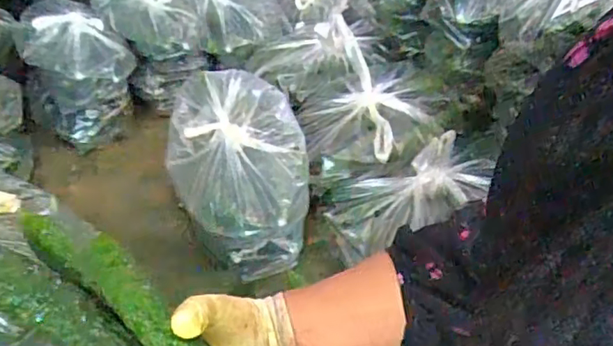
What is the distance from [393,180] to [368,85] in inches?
7.55

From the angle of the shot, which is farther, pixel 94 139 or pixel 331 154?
pixel 94 139

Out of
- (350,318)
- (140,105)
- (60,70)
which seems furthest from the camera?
(140,105)

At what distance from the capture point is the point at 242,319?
43.1 centimetres

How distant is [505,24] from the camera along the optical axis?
0.91 meters

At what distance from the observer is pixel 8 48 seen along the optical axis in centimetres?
104.7

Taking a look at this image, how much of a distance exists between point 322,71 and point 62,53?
51.6 centimetres

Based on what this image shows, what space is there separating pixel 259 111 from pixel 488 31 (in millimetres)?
435

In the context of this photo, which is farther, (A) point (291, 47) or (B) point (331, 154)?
(A) point (291, 47)

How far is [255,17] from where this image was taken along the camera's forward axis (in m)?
1.27

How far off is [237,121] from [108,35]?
442 millimetres

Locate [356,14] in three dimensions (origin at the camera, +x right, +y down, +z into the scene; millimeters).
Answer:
(125, -397, 1397)

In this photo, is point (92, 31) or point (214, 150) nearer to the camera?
point (214, 150)

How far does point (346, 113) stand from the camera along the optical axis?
102.8 centimetres

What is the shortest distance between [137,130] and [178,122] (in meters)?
0.36

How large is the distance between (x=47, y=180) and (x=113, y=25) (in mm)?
356

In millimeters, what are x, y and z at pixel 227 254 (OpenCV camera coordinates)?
(-128, 131, 896)

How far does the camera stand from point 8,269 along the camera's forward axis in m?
0.38

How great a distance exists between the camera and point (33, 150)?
3.539 feet

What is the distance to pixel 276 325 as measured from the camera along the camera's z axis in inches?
17.45

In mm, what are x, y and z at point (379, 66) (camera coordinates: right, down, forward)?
(156, -225, 1178)

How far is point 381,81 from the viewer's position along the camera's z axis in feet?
3.53

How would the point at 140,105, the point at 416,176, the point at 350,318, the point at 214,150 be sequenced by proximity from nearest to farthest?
the point at 350,318 → the point at 214,150 → the point at 416,176 → the point at 140,105
